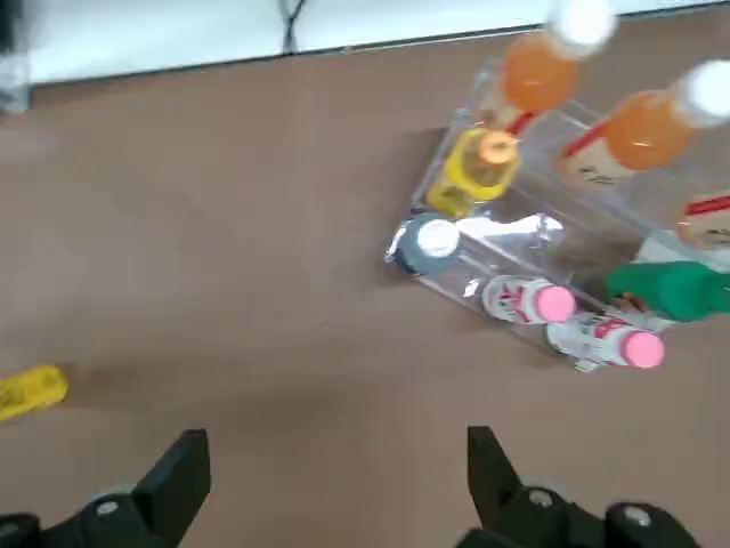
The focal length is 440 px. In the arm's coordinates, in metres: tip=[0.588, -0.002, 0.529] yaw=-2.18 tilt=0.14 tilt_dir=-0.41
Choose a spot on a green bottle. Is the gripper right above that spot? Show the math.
Green bottle: pixel (682, 290)
Where the gripper would land: (372, 320)
Gap right in the image: about 0.321 m
Gap up in the image: about 0.046 m
Image right, in the arm's axes = (cos(yaw), sin(yaw)) = (cos(-2.18), sin(-2.18)) = (-0.572, -0.820)
Image up, in the arm's axes = (-sin(yaw), cos(yaw)) = (0.820, -0.572)
Move = gap right * image right + gap up * image up = 0.321 * (-0.572, -0.820) + 0.046 * (0.820, -0.572) = (-0.146, -0.290) m
New position = tip + move = (0.588, -0.002) + (-0.146, -0.290) = (0.442, -0.292) m
Length of the move = sqrt((-0.146)^2 + (-0.290)^2) = 0.325 m
Lined up (within 0.02 m)? 0.325 >= 0.02, so no
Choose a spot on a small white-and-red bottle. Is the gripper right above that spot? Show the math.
Small white-and-red bottle: pixel (518, 299)
Where the gripper would land: (372, 320)
Gap right in the image: about 0.177 m
Gap up in the image: about 0.035 m
Image right, in the arm's axes = (cos(yaw), sin(yaw)) = (cos(-2.18), sin(-2.18)) = (-0.572, -0.820)
Image up, in the arm's axes = (-sin(yaw), cos(yaw)) = (0.820, -0.572)
Move = gap right * image right + gap up * image up = 0.177 * (-0.572, -0.820) + 0.035 * (0.820, -0.572) = (-0.073, -0.165) m
New position = tip + move = (0.588, -0.002) + (-0.073, -0.165) = (0.515, -0.167) m
Length of the move = sqrt((-0.073)^2 + (-0.165)^2) = 0.180 m
Lined up (within 0.02 m)? 0.180 >= 0.02, so no
